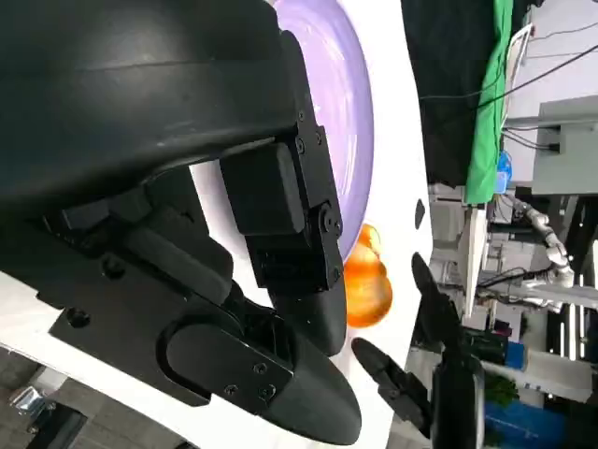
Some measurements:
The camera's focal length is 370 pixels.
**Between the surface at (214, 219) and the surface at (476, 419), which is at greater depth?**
The surface at (476, 419) is further away.

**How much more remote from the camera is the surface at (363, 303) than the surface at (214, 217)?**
Close to 12.8 cm.

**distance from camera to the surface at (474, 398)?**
The camera is 28.3 cm from the surface at (474, 398).

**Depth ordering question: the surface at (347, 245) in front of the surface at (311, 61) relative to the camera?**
No.

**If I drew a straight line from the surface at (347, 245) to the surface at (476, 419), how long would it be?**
I get 16.7 cm.

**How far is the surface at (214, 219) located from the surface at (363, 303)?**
They're about 18.1 cm apart.

